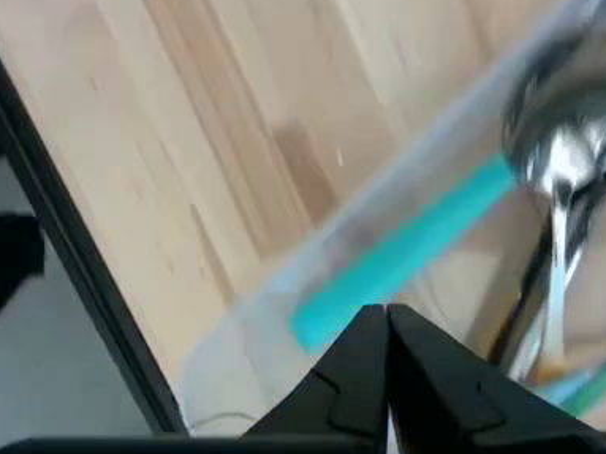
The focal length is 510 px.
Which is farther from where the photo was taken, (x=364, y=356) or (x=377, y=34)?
(x=377, y=34)

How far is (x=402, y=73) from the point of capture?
7.48 inches

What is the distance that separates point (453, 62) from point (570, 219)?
0.07 m

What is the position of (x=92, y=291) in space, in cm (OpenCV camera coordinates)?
(-9.6, 3.0, 24.4)

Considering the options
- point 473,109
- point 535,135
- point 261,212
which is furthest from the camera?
point 261,212

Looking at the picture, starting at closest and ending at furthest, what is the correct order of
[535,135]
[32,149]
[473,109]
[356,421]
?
[356,421]
[535,135]
[473,109]
[32,149]

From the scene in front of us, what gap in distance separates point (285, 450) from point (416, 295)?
0.18 metres

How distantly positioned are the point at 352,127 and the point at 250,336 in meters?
0.10

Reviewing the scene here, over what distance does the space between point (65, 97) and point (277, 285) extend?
120 mm

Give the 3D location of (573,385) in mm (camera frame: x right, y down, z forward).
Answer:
(104, 61, 187)

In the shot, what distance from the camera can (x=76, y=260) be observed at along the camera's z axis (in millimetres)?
242

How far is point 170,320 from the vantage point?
237mm

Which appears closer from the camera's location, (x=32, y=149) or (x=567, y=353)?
(x=567, y=353)

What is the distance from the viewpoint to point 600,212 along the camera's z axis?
18.1 cm

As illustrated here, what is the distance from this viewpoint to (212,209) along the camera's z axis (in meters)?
0.22

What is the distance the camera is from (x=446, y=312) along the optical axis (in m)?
0.20

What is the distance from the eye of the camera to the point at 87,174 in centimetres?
23.2

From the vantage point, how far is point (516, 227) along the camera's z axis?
18.9 cm

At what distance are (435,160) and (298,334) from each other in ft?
0.28

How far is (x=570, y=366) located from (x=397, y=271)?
0.273 feet

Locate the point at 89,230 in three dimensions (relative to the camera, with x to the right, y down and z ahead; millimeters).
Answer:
(-95, 2, 238)

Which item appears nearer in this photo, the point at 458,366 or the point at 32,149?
the point at 458,366

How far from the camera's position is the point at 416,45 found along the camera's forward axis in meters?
0.19
